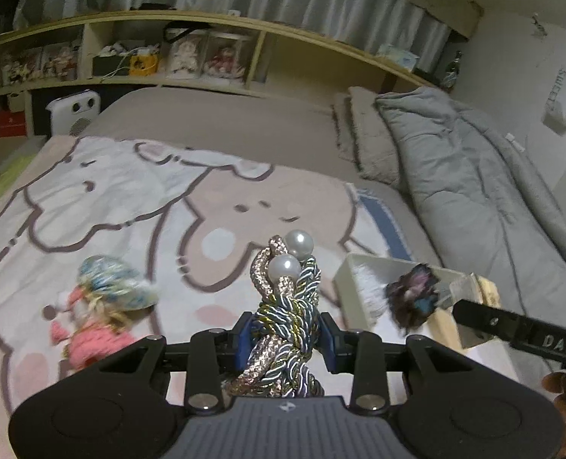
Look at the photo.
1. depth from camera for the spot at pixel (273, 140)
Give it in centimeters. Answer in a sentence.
Along the camera's viewing axis, the spot at pixel (273, 140) is 74.9 cm out.
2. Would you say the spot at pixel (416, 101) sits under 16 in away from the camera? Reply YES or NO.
NO
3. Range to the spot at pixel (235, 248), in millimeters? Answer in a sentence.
Seen from the camera, the spot at pixel (235, 248) lies at a depth of 396 mm.
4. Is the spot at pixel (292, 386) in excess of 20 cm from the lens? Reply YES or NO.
NO
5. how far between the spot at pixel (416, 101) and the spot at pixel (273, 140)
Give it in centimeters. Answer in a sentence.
The spot at pixel (416, 101) and the spot at pixel (273, 140) sit about 43.9 cm from each other.
